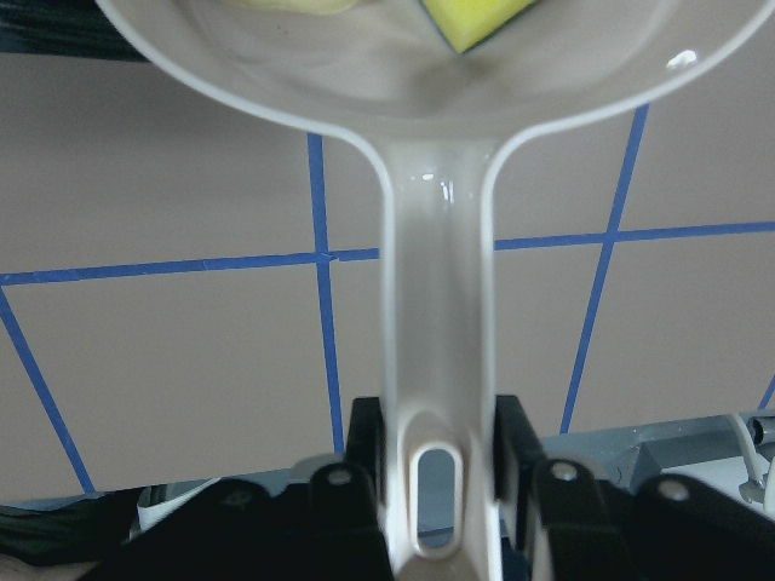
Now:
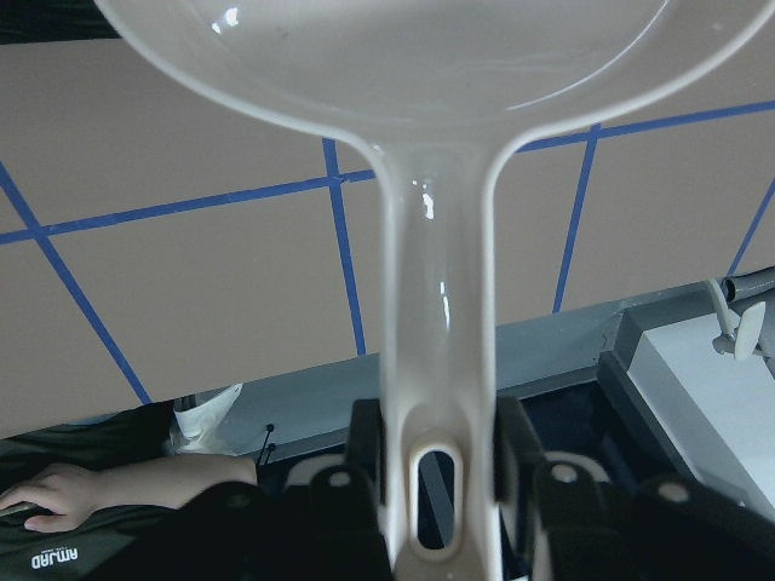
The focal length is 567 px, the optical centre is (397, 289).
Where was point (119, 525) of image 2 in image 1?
out of view
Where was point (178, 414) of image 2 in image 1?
[141, 510]
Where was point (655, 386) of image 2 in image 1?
hidden
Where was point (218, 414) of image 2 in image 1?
hidden
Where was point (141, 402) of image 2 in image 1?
[82, 489]
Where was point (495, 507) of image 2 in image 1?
moved
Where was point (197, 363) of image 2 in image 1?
[152, 450]
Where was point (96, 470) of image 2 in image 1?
[38, 566]
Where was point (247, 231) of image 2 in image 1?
[222, 304]
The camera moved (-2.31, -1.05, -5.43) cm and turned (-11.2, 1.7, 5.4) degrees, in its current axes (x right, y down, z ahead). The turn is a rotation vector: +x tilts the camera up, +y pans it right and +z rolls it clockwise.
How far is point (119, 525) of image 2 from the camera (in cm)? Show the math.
Same point in image 1: out of view, so can't triangulate
Estimated depth ≈ 94.4 cm
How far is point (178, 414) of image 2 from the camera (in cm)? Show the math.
Same point in image 1: (141, 510)
Lens distortion: small
Corrected for the turn = (141, 510) rotated by (11.2, -1.7, -5.4) degrees = (152, 414)
Parallax in x = 152 − 178 = -26 px
Pixels from centre = 152 − 397 = -245 px
Depth = (focal length × move right − pixels from centre × move ahead) ÷ parallax = (567 × (-2.31) − (-245) × (-5.43)) ÷ (-26) = (-1309.77 − 1330.35) ÷ (-26) = -2640.12 ÷ (-26) = 101.5 cm
